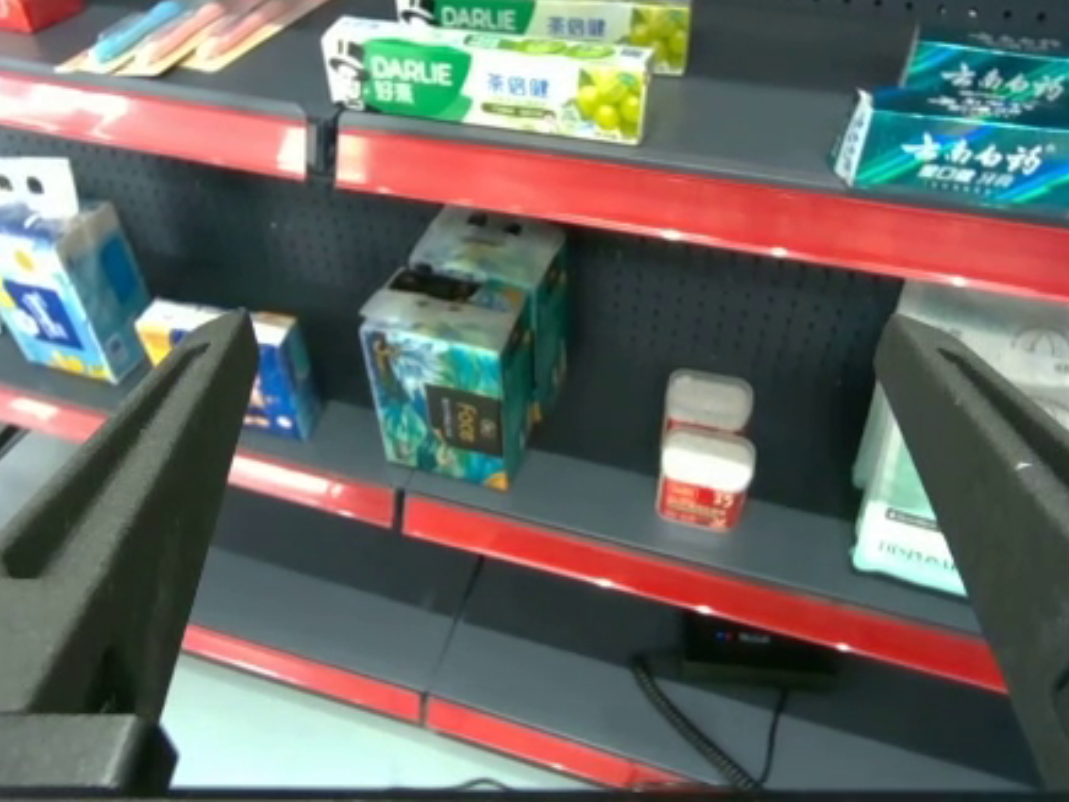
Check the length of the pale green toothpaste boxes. 21.6 cm
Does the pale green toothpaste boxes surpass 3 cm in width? yes
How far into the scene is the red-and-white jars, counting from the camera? 73.0 cm
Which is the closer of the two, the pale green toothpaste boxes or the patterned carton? the pale green toothpaste boxes
